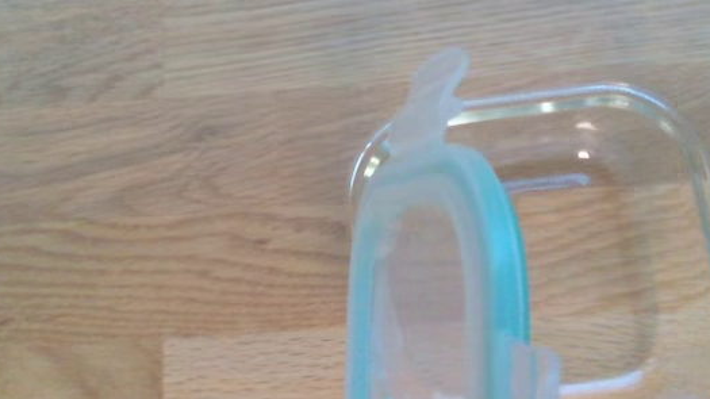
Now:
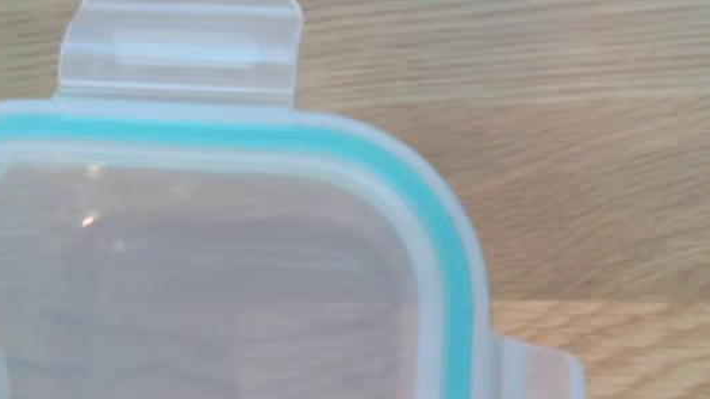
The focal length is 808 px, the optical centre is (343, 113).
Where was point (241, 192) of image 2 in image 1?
[516, 122]
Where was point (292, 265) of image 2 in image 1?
[554, 166]
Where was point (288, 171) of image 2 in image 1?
[545, 108]
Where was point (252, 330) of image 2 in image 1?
[532, 206]
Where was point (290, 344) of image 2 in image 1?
[556, 214]
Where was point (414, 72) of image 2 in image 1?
[619, 44]
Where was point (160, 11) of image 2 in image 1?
[450, 10]
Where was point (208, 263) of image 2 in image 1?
[500, 166]
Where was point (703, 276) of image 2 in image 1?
out of view
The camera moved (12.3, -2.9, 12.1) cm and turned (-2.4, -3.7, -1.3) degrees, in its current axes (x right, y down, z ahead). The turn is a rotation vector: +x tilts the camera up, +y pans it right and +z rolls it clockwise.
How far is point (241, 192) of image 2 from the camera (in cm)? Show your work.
Match in image 1: (516, 122)
Lens distortion: small
Without the rotation = (516, 122) rotated by (2.4, 3.7, 1.3) degrees = (572, 93)
Shift in x = 572 - 241 = 331 px
Pixels from centre = 572 - 343 = 229 px
Depth = (focal length × move right - pixels from centre × move ahead) / shift = (808 × 12.3 - 229 × 12.1) / 331 = (9938.4 - 2770.9) / 331 = 7167.5 / 331 = 21.7 cm
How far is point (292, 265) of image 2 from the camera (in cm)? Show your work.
Match in image 1: (554, 166)
Lens distortion: small
Without the rotation = (554, 166) rotated by (2.4, 3.7, 1.3) degrees = (609, 138)
Shift in x = 609 - 292 = 317 px
Pixels from centre = 609 - 343 = 266 px
Depth = (focal length × move right - pixels from centre × move ahead) / shift = (808 × 12.3 - 266 × 12.1) / 317 = (9938.4 - 3218.6) / 317 = 6719.8 / 317 = 21.2 cm
